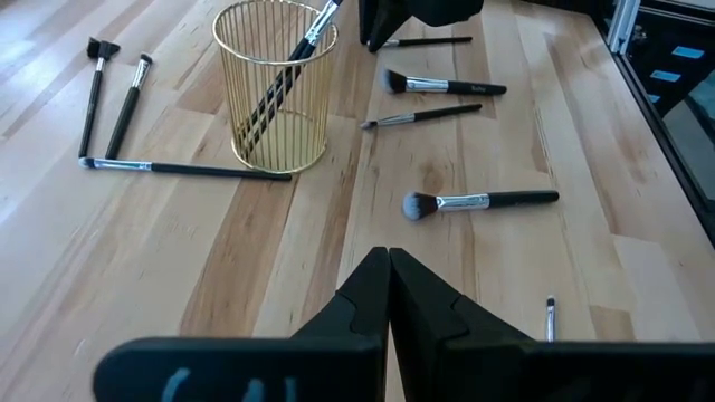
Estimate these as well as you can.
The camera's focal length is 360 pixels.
<question>How far is the spot at (155, 256) from the spot at (183, 332)?
A) 19.4 cm
B) 5.6 cm
C) 10.4 cm</question>
<answer>B) 5.6 cm</answer>
<question>Would you say the spot at (494, 204) lies more than 50 cm from where the camera is?
A) Yes
B) No</question>
<answer>B) No</answer>
<question>If I'm looking through this camera, how far away is the spot at (545, 221)?
A) 29.7 cm
B) 14.4 cm
C) 42.7 cm
D) 20.7 cm</question>
<answer>A) 29.7 cm</answer>
<question>How far does the spot at (133, 22) sit from the spot at (494, 204)?
A) 70.6 cm
B) 123.4 cm
C) 40.4 cm</question>
<answer>C) 40.4 cm</answer>
<question>Which is nearer to the camera, would you say: the spot at (392, 213) or the spot at (133, 22)?
A) the spot at (133, 22)
B) the spot at (392, 213)</question>
<answer>B) the spot at (392, 213)</answer>
